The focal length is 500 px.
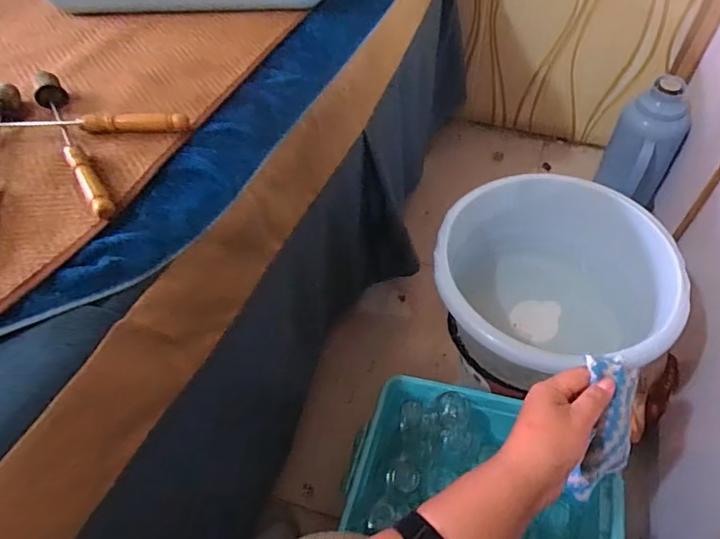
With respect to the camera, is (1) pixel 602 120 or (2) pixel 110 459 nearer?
(2) pixel 110 459

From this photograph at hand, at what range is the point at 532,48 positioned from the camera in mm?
1276

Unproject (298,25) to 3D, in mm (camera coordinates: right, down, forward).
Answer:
(-76, -318, 663)

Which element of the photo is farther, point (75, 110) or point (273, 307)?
point (273, 307)

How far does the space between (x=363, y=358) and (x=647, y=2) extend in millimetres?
1048

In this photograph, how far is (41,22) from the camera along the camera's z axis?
70.5cm

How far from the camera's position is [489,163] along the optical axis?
4.478ft

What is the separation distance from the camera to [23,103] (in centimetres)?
56.6

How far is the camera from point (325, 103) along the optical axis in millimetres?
644

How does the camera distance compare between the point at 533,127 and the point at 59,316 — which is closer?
the point at 59,316

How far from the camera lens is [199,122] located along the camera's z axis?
543mm

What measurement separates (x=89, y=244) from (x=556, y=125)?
1.303 m

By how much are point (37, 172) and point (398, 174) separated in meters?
0.589

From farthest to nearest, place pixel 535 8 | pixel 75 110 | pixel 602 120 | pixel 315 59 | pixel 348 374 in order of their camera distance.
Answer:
pixel 602 120
pixel 535 8
pixel 348 374
pixel 315 59
pixel 75 110

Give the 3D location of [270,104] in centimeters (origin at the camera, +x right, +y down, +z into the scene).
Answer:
(-9.9, -18.9, 58.6)

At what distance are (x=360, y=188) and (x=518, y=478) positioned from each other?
590 millimetres

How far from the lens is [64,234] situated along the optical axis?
45.9 centimetres

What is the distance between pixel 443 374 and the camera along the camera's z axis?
101.2 cm

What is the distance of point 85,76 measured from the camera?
1.976ft

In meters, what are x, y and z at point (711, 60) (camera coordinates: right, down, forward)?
(0.729, -0.433, 0.947)

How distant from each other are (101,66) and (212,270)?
0.972 ft

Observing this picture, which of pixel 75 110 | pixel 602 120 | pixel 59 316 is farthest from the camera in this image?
pixel 602 120

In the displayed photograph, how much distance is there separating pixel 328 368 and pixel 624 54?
1.059m
